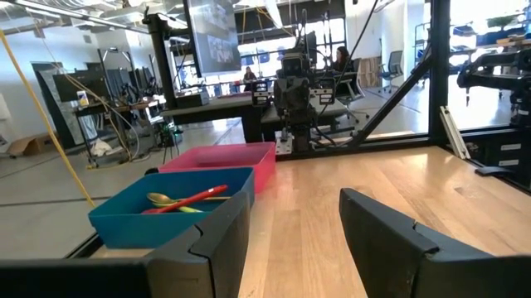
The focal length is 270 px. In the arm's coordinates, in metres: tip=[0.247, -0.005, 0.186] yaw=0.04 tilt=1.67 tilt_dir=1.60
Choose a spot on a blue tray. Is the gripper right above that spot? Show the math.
Blue tray: pixel (129, 230)
Spot straight below the gripper: below the picture
Offset right in the picture ≈ -0.252 m
Offset up in the picture ≈ 0.279 m
Picture right, in the arm's axes = (cos(yaw), sin(yaw)) = (cos(0.04), sin(0.04)) = (0.999, 0.040)
Picture up, in the arm's axes = (-sin(yaw), cos(yaw)) = (-0.040, 0.999)
Move = offset right × picture right + offset up × picture up = -0.252 × (0.999, 0.040) + 0.279 × (-0.040, 0.999) = (-0.263, 0.269) m
Goal = tip + move = (0.247, -0.005) + (-0.263, 0.269) = (-0.016, 0.264) m
Distance to move = √((-0.263)² + 0.269²) = 0.376 m
Lined up (within 0.02 m)? 0.376 ≥ 0.02, so no
